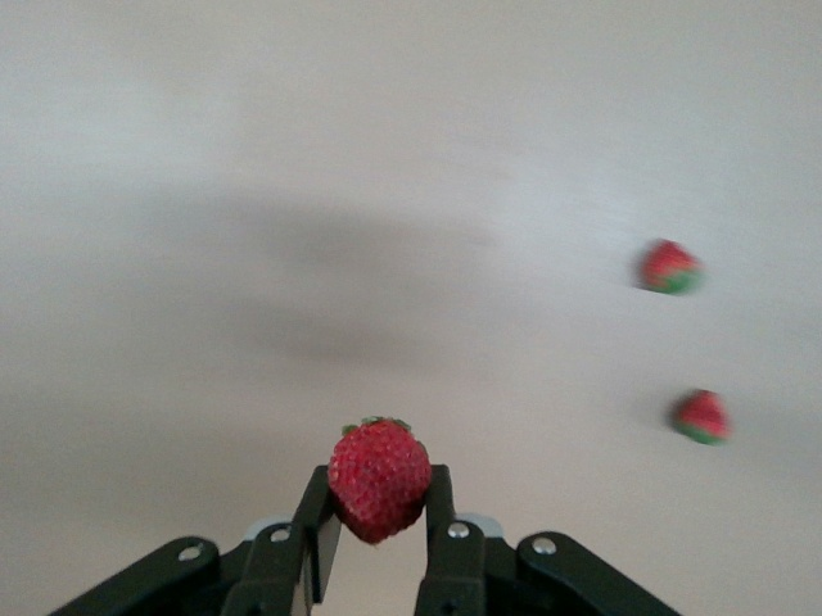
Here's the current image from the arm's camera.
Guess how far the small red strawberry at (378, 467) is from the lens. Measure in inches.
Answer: Approx. 5.5 in
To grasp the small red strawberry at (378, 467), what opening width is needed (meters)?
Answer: Approx. 0.029 m
